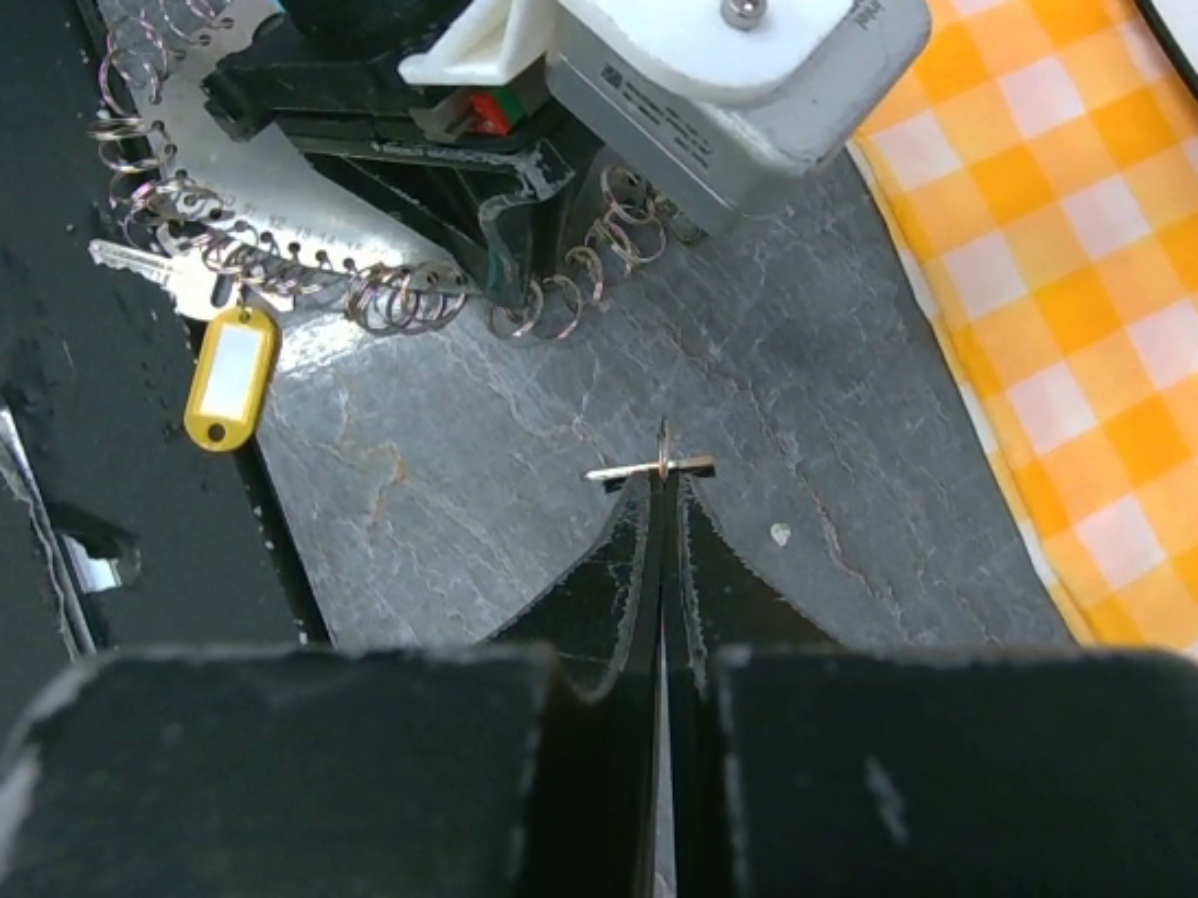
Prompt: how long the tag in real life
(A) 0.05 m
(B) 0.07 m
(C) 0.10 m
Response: (A)

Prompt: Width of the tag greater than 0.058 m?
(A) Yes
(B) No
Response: (B)

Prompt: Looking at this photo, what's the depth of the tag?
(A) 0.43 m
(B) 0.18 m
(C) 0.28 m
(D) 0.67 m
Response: (C)

